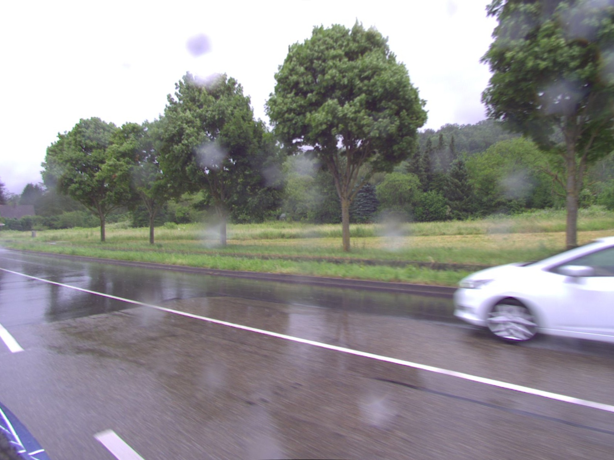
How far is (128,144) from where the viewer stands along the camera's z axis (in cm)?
2894

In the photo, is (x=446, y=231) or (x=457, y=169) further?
(x=457, y=169)

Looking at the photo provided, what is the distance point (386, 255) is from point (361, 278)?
715cm

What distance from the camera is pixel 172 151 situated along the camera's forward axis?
22.5 metres

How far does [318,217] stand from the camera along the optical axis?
7716cm

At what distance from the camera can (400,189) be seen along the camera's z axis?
65075mm

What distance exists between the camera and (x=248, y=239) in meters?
39.4

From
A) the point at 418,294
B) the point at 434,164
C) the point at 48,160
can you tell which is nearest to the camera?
the point at 418,294

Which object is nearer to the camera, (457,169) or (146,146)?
(146,146)

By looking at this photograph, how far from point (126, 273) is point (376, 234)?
74.3ft

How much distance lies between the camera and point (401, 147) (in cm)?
1702

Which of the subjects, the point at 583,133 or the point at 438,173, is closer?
the point at 583,133

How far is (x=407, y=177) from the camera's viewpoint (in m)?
66.9

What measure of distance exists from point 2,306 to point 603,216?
5128 centimetres

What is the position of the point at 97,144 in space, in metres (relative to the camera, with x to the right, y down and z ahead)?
(-19.07, -7.60, 34.99)

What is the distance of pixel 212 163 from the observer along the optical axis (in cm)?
2263

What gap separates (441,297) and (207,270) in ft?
30.0

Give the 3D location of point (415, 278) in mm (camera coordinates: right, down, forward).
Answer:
(2992, 1304, 10587)

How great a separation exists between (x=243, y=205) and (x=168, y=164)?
21.0ft

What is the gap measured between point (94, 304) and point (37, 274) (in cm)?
2250

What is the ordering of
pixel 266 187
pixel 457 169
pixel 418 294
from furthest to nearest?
pixel 457 169 → pixel 266 187 → pixel 418 294

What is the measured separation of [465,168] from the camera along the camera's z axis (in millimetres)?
63758

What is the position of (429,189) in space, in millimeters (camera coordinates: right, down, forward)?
(23261, -7462, 72564)
